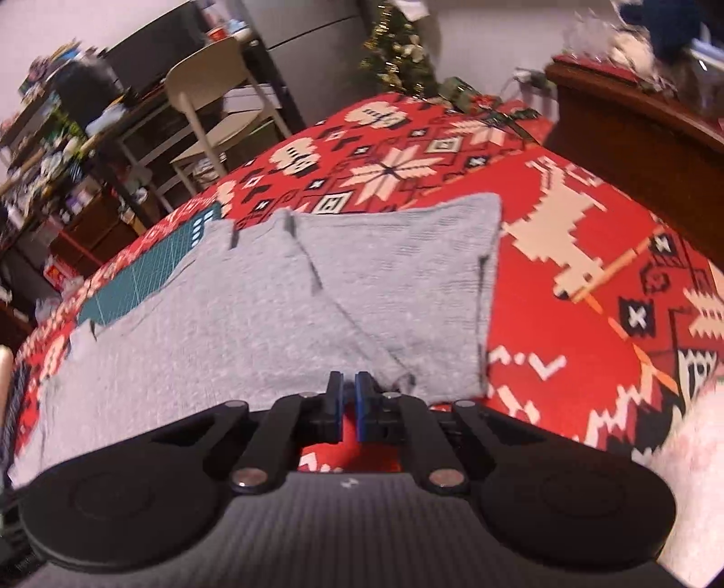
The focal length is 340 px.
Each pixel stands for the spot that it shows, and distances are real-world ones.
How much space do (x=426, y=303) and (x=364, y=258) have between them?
0.207ft

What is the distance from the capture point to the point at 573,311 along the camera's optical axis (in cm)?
14.8

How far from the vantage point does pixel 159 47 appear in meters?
1.283

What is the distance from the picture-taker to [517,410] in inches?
5.22

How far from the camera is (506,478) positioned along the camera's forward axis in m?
0.051

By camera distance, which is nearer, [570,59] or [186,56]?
[570,59]

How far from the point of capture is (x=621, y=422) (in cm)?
10.4

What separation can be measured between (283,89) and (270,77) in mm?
95

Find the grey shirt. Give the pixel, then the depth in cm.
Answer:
[272,308], 22.7 cm

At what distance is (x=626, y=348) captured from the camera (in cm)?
12.2

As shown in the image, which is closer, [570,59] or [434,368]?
[434,368]

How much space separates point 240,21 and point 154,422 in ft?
5.588

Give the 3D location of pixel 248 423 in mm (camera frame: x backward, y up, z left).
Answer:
(-84, -34, 27)

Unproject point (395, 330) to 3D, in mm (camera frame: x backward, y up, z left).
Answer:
(-181, -18, -25)

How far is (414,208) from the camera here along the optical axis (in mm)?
251

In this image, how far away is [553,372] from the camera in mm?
135

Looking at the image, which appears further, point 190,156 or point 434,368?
point 190,156

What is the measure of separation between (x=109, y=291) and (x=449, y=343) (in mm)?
472
